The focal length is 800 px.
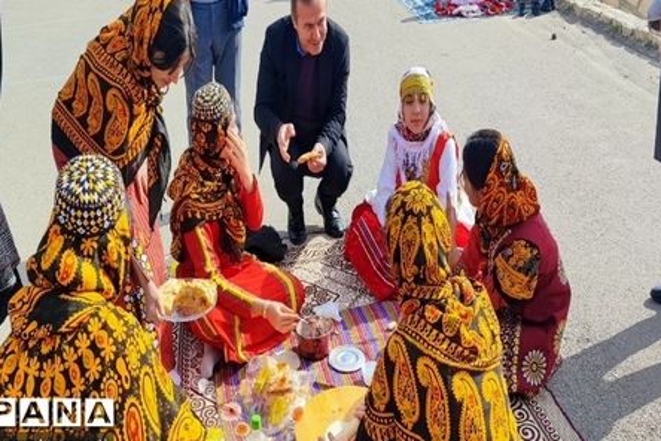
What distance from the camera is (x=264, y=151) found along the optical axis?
5213 mm

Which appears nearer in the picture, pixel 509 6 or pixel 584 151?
pixel 584 151

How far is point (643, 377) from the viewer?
12.1 ft

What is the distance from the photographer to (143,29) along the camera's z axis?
10.9 ft

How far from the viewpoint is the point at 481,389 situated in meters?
2.35

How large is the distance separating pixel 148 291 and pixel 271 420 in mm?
853

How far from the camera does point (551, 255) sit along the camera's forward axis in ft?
11.1

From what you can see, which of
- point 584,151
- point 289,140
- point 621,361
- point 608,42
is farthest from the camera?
point 608,42

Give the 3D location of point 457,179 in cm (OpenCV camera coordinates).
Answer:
(73, -23, 457)

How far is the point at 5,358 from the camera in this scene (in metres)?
2.13

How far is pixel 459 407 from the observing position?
2.33m

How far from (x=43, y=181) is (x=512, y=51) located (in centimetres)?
547

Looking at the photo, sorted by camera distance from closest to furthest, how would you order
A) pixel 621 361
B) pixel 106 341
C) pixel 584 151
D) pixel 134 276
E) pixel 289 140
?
pixel 106 341 → pixel 134 276 → pixel 621 361 → pixel 289 140 → pixel 584 151

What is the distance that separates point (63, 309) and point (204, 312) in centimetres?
126

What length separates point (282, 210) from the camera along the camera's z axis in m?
5.60

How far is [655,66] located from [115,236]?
7316 millimetres

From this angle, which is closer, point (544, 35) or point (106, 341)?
point (106, 341)

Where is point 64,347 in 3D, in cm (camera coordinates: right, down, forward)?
(-69, 33, 208)

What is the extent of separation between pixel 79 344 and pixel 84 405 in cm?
16

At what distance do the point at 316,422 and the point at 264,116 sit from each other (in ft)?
7.50

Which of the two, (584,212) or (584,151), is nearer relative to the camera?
(584,212)

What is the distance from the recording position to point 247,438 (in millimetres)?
3349

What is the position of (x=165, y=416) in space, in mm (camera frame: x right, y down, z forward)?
(-472, 562, 2285)
